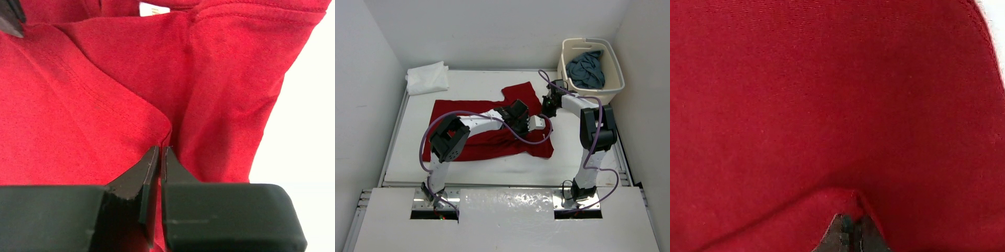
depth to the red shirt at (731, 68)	7.0 in
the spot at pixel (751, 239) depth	8.2 in
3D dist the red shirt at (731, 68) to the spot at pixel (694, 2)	1.2 in
